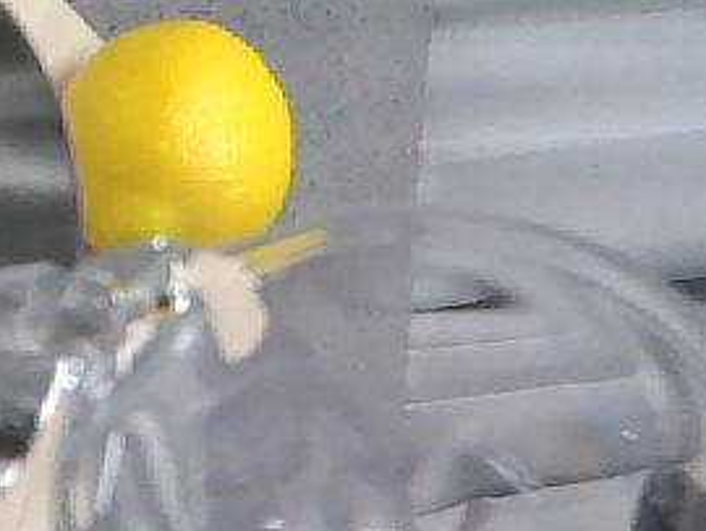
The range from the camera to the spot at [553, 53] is 0.778 m.
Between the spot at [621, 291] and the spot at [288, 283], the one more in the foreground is the spot at [288, 283].
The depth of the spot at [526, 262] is 0.123 m.
